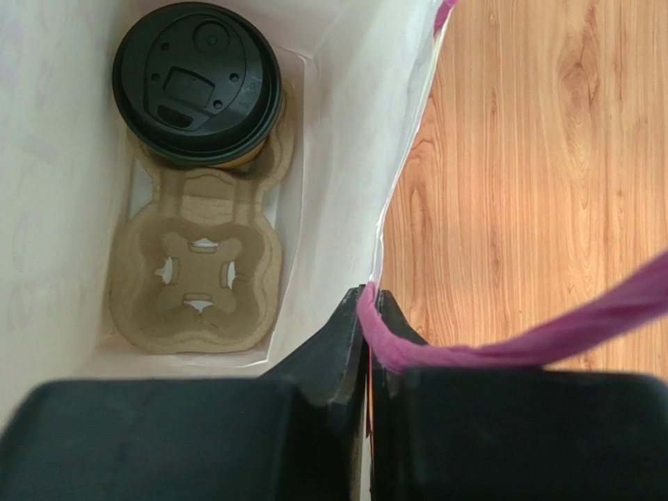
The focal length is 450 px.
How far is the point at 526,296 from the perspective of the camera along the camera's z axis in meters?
0.435

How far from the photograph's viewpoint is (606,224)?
462 mm

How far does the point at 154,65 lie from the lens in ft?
0.783

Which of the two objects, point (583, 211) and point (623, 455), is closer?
point (623, 455)

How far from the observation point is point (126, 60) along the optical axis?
238 millimetres

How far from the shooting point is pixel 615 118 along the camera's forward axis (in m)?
0.461

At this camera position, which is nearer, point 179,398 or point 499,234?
point 179,398

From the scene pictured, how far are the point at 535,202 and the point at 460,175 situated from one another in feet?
0.293

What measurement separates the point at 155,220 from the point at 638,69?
517mm

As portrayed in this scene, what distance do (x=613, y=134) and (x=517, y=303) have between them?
8.57 inches

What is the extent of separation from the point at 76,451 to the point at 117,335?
0.317 meters

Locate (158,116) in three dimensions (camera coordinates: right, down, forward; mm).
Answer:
(-90, -70, 240)

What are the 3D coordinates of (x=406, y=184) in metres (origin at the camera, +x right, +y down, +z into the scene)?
(0.065, -0.059, 0.398)

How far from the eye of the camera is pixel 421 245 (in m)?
0.402

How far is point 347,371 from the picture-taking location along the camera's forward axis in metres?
0.083

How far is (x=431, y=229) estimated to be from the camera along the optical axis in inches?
15.92

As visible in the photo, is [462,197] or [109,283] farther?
[462,197]

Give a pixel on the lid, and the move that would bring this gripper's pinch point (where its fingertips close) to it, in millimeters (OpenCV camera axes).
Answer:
(197, 83), offset (-82, -105, 93)

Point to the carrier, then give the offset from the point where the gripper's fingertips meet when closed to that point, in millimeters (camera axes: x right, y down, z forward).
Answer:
[201, 271], offset (-101, -2, 169)
